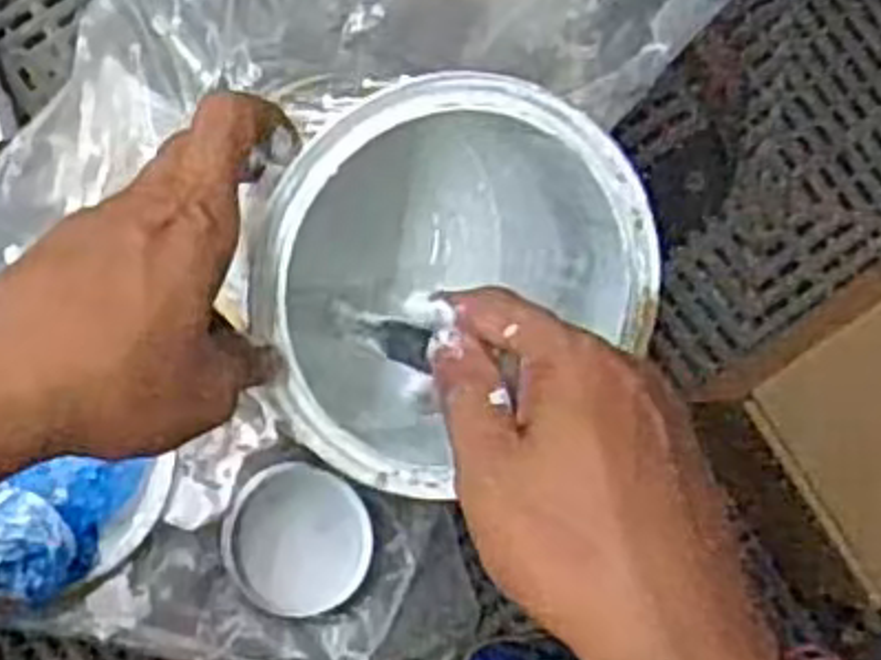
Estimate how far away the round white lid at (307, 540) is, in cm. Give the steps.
Edges: (297, 460), (297, 620)
True size: about 8.4 cm
Apparent size = 620 - 460 = 160 px
Focal length: about 1300 px
Depth = focal length * true size / apparent size = 1300 * 8.4 / 160 = 68.2 cm
